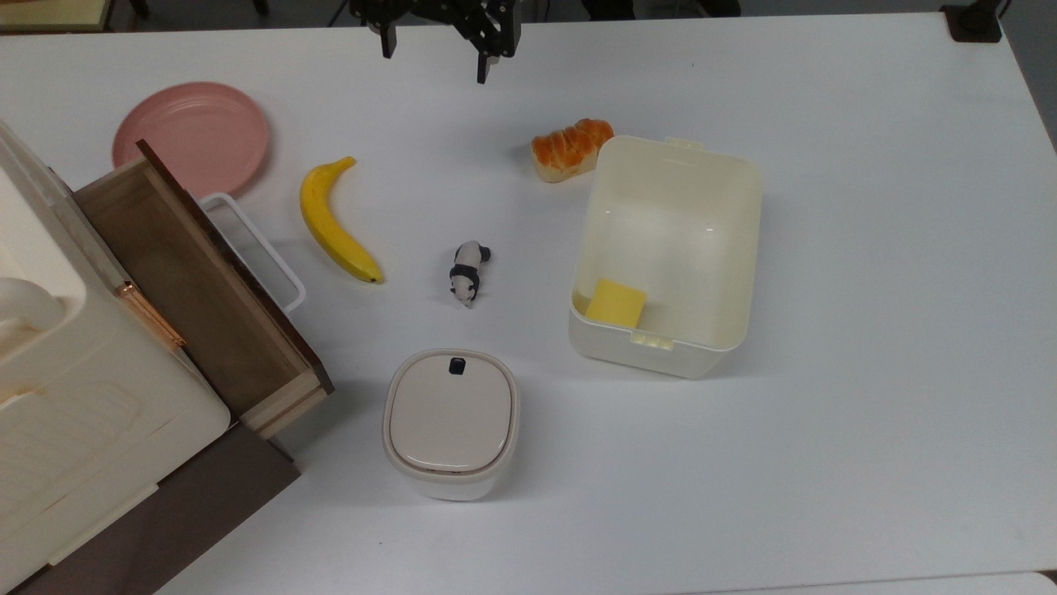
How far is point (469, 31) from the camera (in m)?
0.64
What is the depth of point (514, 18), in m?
0.63
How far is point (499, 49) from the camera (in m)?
0.65
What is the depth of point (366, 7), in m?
0.66
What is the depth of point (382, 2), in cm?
66.4
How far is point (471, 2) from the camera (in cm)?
61.6
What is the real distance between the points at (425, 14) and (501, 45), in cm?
7.0
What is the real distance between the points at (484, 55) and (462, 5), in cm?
5.5
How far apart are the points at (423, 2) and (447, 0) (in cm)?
2.5
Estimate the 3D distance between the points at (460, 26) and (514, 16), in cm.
4.8
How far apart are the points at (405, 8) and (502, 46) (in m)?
0.09
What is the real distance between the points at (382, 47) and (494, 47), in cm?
11.0
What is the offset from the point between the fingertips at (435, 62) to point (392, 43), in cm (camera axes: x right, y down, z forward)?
-4.0, -1.7, -0.4
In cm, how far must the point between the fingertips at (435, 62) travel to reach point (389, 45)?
4.5
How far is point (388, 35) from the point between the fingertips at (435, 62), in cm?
5.0
